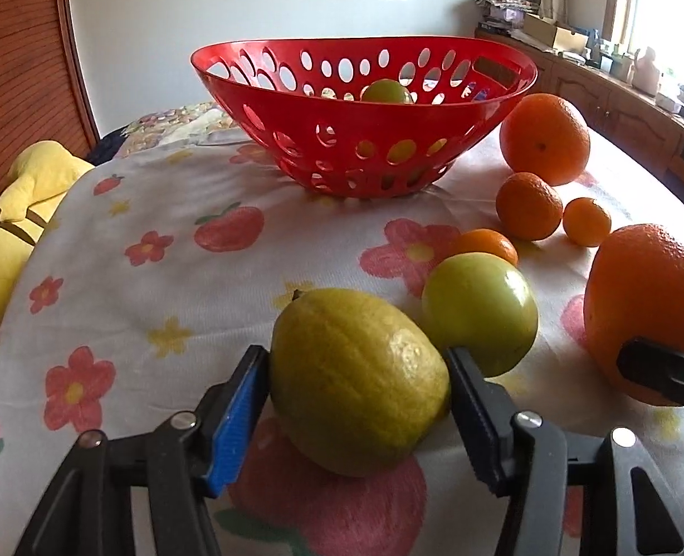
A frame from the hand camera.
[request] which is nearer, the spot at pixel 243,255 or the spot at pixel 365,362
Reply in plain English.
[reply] The spot at pixel 365,362 is nearer.
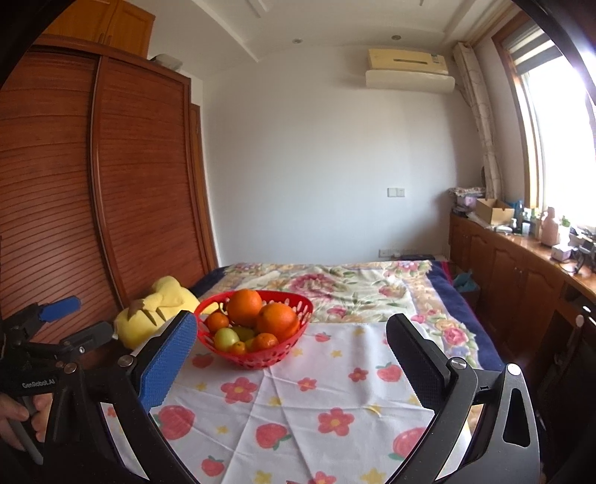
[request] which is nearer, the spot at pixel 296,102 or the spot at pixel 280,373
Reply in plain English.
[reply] The spot at pixel 280,373 is nearer.
